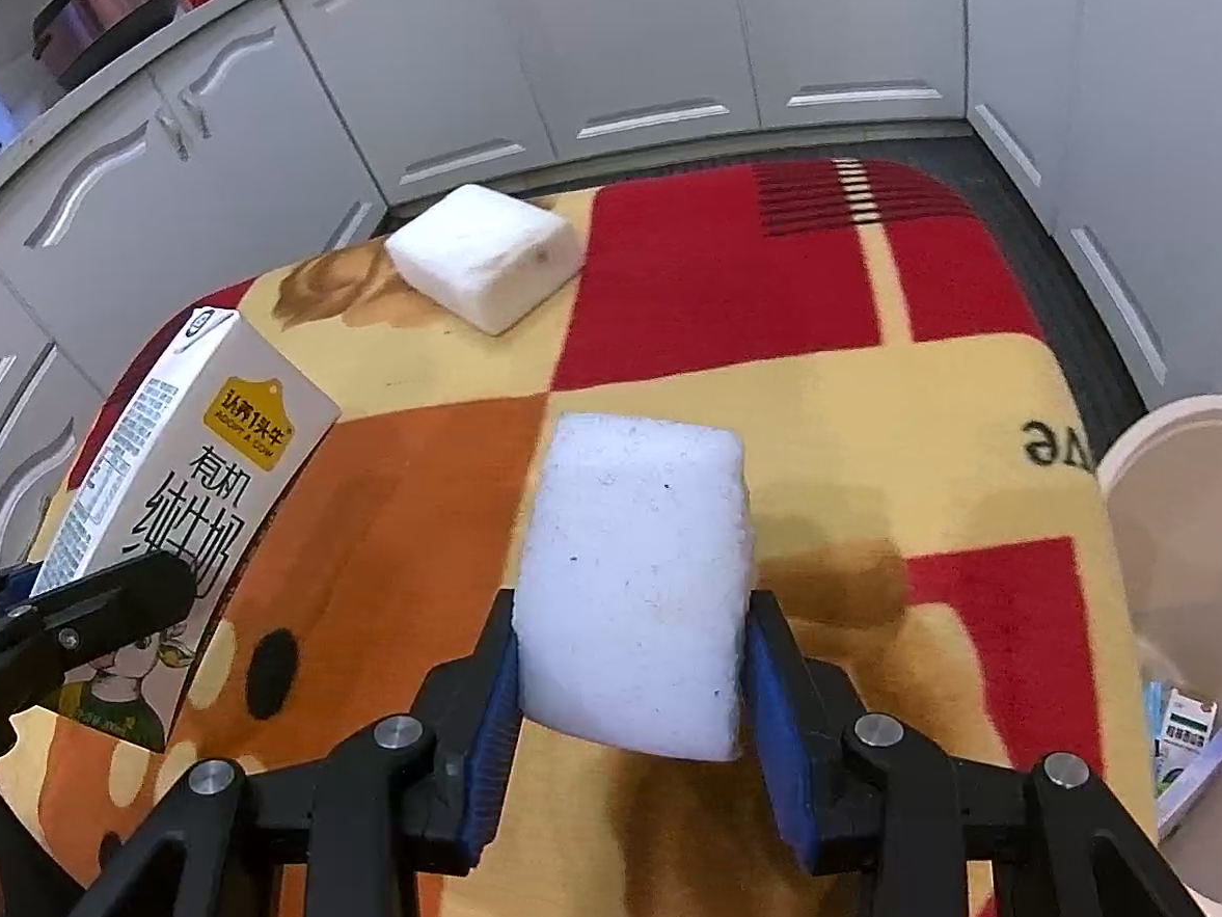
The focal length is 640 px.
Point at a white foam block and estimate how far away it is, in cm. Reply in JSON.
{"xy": [631, 590], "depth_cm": 9.7}
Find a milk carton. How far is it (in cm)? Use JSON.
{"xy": [222, 421], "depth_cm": 14.1}
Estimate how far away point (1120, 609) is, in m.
0.142
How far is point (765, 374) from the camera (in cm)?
22.3
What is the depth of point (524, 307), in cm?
27.4
